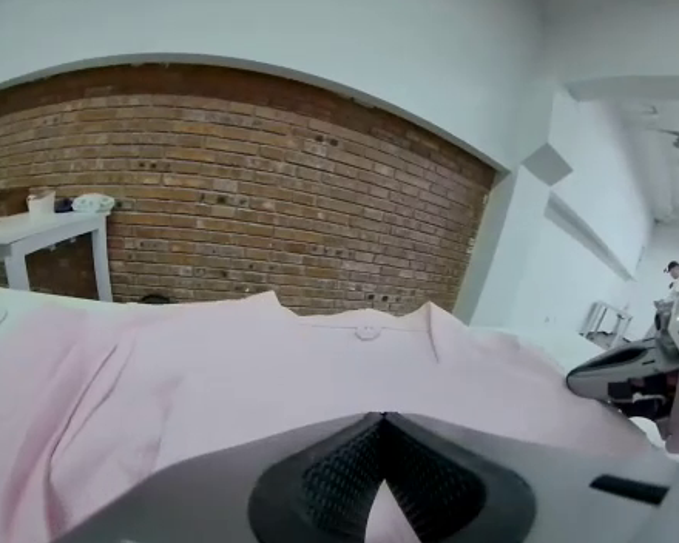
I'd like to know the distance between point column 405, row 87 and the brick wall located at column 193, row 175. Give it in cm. 102.3
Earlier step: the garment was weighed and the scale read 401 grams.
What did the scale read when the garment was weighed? 401 grams
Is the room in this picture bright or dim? Fairly bright
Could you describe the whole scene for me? A pale pink fabric item is spread out on a light surface in front of the gripper. Behind it is a brown brick wall framed by white walls, with a white table holding a few items on the left. Another gripper-like device reaches in from the right, and a person is partly visible at the far right edge.
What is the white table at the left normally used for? Holding things or working on
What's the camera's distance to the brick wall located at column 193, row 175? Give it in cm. 96.0
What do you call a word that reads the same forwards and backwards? It is called a palindrome.
